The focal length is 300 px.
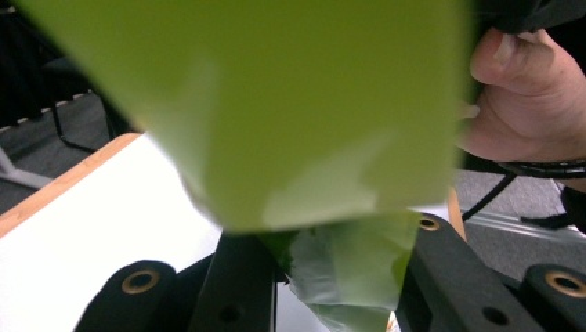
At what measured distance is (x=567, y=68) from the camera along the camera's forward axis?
0.144m

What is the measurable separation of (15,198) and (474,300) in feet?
5.782

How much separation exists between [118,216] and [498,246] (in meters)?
1.409

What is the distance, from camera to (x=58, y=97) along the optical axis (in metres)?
1.986

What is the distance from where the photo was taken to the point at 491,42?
0.400 feet

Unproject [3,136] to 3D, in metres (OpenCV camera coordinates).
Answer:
(-1.672, -0.174, 1.721)

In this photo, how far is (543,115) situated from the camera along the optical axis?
16.3 cm

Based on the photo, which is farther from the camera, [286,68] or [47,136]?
[47,136]

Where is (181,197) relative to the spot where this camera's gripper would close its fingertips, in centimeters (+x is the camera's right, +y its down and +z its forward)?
(-16.0, 3.4, 29.0)

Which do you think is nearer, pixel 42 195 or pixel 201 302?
pixel 201 302

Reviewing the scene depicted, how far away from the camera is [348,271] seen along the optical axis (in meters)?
0.072

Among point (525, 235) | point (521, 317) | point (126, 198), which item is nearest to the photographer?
point (521, 317)

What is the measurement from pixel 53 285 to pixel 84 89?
2343mm

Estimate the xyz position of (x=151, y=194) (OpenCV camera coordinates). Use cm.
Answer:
(-19.4, 3.8, 40.9)

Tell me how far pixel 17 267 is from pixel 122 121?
3.948ft

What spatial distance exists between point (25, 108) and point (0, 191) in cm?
76.2

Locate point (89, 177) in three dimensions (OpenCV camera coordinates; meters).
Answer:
(-0.299, 0.017, 0.437)

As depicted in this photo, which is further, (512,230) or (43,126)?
(43,126)

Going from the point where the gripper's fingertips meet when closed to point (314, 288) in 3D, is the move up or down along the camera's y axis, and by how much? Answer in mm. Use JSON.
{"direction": "down", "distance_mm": 24}

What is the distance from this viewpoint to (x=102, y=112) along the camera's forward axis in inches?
76.73

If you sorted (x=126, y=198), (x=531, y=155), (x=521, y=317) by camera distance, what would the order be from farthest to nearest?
(x=126, y=198), (x=531, y=155), (x=521, y=317)

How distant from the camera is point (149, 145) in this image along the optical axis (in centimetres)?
50.5

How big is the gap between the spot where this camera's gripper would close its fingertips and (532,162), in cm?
18.0

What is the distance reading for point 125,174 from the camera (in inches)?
17.40

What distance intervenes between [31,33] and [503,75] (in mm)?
2385

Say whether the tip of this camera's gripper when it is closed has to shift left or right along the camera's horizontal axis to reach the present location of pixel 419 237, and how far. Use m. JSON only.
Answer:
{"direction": "right", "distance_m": 0.021}

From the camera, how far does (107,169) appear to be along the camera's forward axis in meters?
0.454
